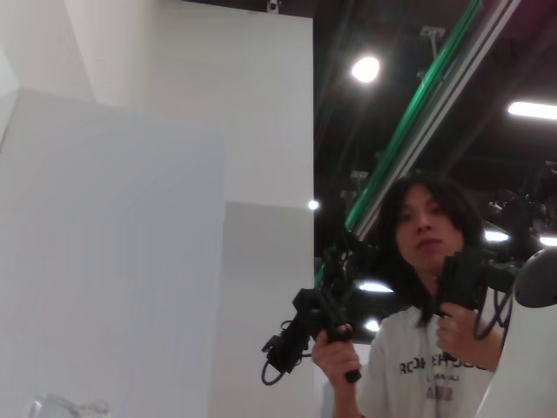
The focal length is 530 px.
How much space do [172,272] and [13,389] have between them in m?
0.268

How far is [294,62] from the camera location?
7.303ft

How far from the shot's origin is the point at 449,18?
119.62 inches

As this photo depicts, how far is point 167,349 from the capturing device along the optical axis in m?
0.790

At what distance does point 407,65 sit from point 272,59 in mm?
1481

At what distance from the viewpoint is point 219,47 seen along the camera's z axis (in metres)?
2.212

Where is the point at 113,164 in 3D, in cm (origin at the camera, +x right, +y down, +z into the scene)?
(-27.0, -8.0, 90.3)

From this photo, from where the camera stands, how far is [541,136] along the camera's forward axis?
4.042 m

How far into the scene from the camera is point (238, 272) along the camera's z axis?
5.670 ft

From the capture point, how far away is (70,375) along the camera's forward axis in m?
0.745

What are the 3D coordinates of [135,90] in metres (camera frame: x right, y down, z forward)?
(-0.493, -0.436, 1.913)

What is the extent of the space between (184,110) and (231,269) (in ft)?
2.246

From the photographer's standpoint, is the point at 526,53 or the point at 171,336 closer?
the point at 171,336

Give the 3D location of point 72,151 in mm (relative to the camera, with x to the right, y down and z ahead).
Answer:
(-336, -101, 896)

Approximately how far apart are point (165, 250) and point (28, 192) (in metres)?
0.233

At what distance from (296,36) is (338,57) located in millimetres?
1092

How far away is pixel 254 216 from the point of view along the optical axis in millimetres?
1832

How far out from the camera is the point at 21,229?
32.28 inches

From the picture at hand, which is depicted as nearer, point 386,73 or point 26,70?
point 26,70

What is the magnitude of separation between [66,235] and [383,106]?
10.514 ft

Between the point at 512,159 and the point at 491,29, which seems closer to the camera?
the point at 491,29

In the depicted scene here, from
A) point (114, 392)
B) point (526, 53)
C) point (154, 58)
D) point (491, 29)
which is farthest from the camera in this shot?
point (526, 53)

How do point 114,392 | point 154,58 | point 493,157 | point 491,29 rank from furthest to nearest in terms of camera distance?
point 493,157
point 491,29
point 154,58
point 114,392
